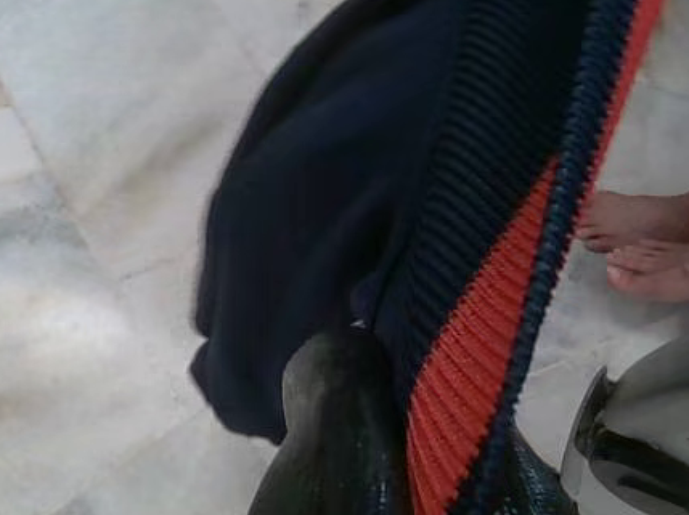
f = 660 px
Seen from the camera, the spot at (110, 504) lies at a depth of 67.7cm.
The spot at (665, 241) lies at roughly 82.9cm from the camera.
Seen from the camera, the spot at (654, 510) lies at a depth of 40.8cm.
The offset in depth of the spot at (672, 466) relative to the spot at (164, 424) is -34.0cm.
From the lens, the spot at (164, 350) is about 76.0cm away.
